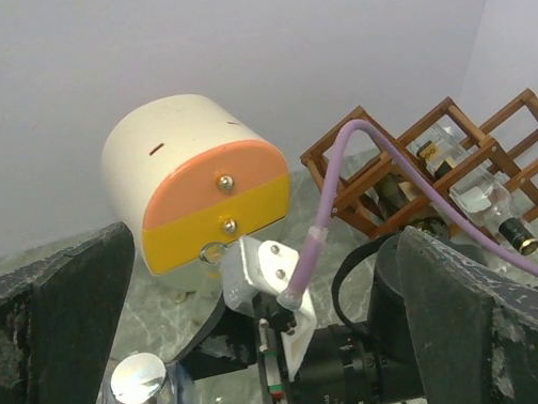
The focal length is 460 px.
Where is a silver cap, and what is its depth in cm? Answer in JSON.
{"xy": [139, 383], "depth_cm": 27.9}
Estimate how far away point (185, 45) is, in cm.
71.0
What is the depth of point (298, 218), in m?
0.845
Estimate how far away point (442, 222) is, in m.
0.695
